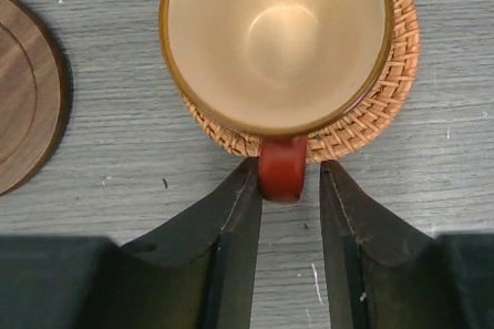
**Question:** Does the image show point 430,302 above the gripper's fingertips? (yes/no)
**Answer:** no

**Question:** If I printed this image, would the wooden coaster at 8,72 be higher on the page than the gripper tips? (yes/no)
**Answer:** yes

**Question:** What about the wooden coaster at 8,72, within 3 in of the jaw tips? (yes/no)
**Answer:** no

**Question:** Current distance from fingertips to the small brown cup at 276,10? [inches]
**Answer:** 2.1 in

